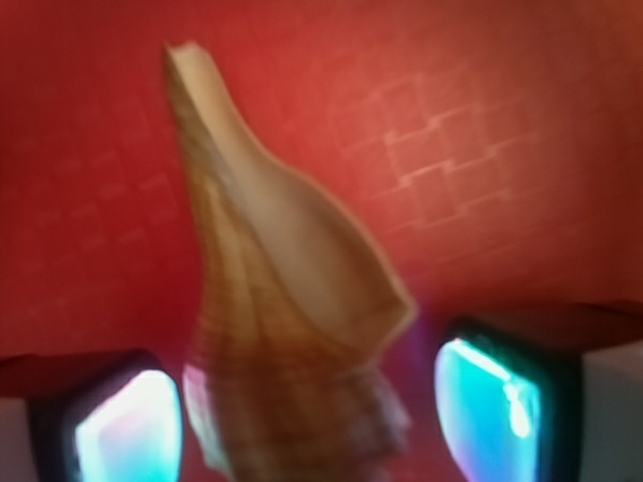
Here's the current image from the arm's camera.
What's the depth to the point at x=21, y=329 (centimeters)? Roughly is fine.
Depth: 8 cm.
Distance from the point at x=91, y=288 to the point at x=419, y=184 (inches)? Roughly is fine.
It's about 3 in.
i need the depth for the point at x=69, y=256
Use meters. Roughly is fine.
0.08 m from the camera.
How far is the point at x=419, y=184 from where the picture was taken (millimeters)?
I'd say 79 mm.
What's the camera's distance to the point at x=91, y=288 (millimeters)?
Maybe 82 mm.
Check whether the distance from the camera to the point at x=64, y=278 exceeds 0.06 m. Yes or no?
yes
